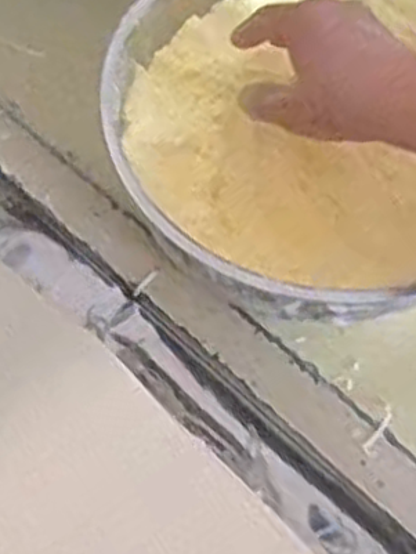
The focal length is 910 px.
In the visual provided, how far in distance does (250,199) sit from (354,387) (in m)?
0.13

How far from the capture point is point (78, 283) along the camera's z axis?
23.98 inches

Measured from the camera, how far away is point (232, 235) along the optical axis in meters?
0.55

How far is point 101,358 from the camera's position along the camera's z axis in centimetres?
50.9

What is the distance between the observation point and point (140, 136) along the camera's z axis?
0.54 metres

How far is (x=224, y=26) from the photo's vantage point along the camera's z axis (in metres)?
0.58

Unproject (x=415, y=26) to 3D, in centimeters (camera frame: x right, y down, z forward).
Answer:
(12.9, -15.6, 57.9)

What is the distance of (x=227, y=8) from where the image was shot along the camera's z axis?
0.58 metres

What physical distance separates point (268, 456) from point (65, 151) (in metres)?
0.23

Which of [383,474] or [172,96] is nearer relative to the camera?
[383,474]

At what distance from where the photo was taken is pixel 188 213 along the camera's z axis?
54.4cm

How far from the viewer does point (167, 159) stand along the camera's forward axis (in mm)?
548

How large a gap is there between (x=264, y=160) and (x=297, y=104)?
9.3cm

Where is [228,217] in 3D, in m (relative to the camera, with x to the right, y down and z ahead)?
(0.012, -0.036, 0.550)

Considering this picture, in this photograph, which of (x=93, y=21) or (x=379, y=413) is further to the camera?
(x=93, y=21)

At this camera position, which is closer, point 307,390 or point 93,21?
point 307,390

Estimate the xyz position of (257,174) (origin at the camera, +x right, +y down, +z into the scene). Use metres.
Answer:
(0.030, -0.063, 0.561)

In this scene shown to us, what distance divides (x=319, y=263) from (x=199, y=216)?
77 millimetres

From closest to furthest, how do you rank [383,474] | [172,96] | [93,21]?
1. [383,474]
2. [172,96]
3. [93,21]

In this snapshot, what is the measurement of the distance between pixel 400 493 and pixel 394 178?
183 mm

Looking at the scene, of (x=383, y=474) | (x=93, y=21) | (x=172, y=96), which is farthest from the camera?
(x=93, y=21)

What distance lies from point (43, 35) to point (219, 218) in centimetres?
19.9

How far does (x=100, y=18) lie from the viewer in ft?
2.07
